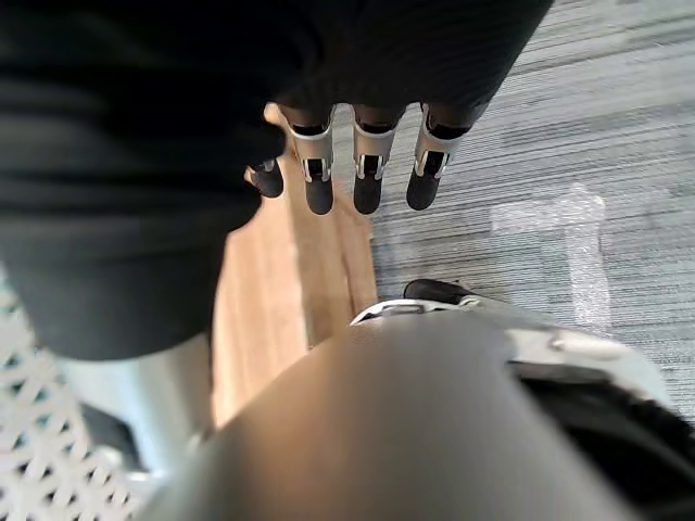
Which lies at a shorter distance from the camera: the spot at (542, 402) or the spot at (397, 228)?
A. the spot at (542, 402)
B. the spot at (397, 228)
A

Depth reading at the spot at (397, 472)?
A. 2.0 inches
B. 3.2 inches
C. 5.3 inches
B

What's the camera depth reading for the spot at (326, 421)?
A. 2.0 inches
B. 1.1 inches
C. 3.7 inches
C

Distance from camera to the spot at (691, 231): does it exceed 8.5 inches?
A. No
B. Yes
B

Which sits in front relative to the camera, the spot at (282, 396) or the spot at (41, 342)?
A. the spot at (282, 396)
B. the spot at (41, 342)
B

